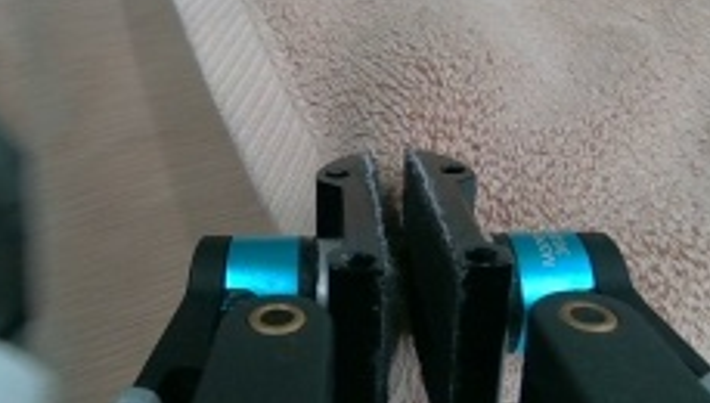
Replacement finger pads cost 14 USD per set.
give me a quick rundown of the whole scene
Two black gripper jaws with bright blue parts point into the frame from the bottom, with a narrow gap between them. Behind them a pinkish-beige towel with a ribbed border lies on a brownish wood-grain surface. A blurry dark shape sits at the left edge.
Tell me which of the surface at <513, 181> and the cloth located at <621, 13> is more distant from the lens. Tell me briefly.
The cloth located at <621, 13> is farther.
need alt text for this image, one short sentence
A black gripper with bright blue accents held over a pinkish-beige towel on a wood-grain surface.
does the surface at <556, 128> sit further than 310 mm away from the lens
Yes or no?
no
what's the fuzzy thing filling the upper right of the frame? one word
Towel
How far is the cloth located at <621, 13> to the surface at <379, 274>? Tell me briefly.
About 158 mm.
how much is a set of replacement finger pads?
A set costs 14 USD.
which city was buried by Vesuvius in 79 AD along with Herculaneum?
Pompeii
